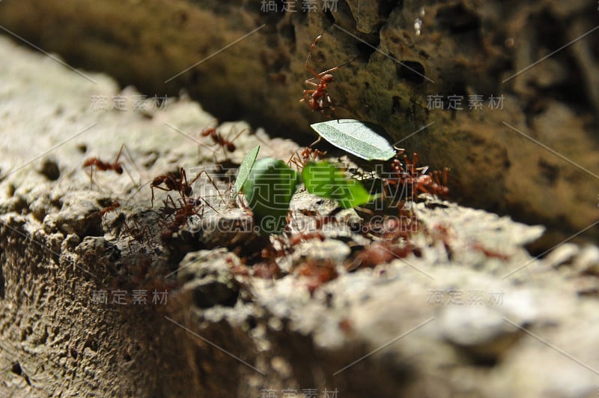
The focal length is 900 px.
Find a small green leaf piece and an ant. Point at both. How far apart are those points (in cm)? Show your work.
Small green leaf piece: pixel (356, 138), depth ≈ 15.9 cm
Ant: pixel (321, 86), depth ≈ 16.9 cm
Gap in the image plane ≈ 1.2 cm
Depth gap = 16.9 - 15.9 = 1.0 cm
Total distance = sqrt(gap in the image plane^2 + depth gap^2) = sqrt(1.2^2 + 1.0^2) = 1.6 cm
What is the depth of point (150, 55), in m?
0.210
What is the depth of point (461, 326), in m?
0.125
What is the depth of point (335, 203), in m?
0.156
